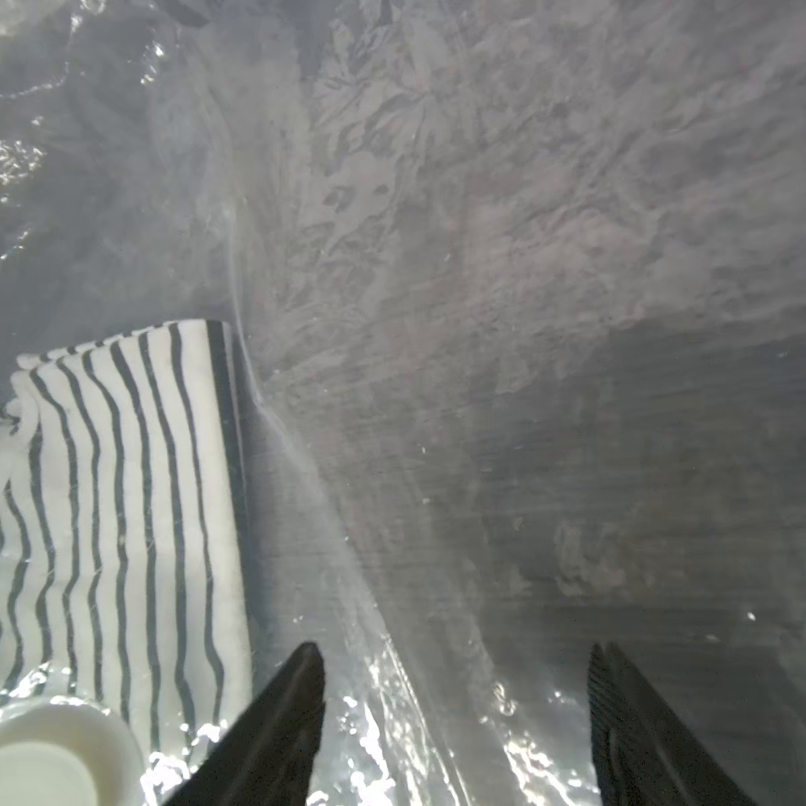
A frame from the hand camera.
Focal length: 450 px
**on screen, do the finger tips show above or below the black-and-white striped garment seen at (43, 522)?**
The finger tips appear below the black-and-white striped garment seen at (43, 522) in the frame.

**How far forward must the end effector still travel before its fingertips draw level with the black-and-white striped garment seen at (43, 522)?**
About 3.4 inches along the axis.

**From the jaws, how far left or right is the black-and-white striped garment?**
For the black-and-white striped garment: 7.2 inches left.

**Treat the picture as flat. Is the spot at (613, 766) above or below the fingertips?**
The spot at (613, 766) appears below the fingertips in the picture.

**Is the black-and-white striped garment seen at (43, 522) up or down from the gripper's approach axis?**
Move down.

